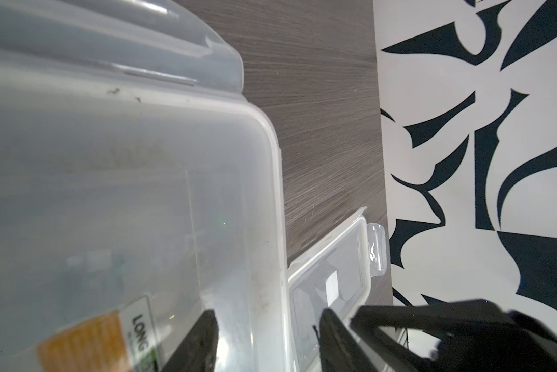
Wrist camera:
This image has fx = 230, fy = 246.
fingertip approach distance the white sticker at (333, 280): 16.9 centimeters
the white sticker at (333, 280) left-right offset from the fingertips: right: 9.8 centimeters
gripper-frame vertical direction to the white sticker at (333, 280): down
